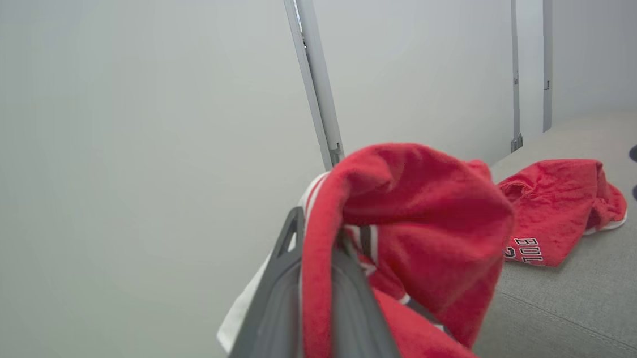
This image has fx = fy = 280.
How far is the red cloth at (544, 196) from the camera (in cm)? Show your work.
True span ≈ 12.7 cm
Opposite edges: (526, 167), (575, 243)
Apparent span = √((575 − 526)² + (243 − 167)²) = 90 px
Distance = focal length × true span / apparent span = 280 × 12.7 / 90 = 39.5 cm
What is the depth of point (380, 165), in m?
0.087
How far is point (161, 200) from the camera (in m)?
0.536
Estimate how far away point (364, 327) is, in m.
0.060
